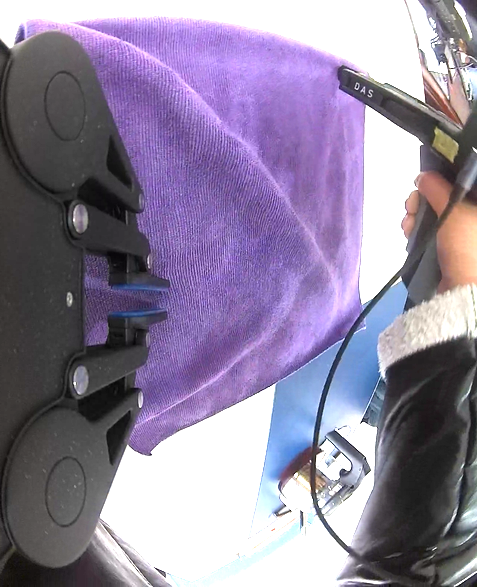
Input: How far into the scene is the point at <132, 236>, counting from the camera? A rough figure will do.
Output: Roughly 0.09 m
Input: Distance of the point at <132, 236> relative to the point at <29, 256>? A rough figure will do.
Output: Roughly 0.05 m
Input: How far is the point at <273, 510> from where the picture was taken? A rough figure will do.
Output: Roughly 0.68 m
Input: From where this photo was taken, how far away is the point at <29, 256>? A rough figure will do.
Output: Roughly 0.04 m
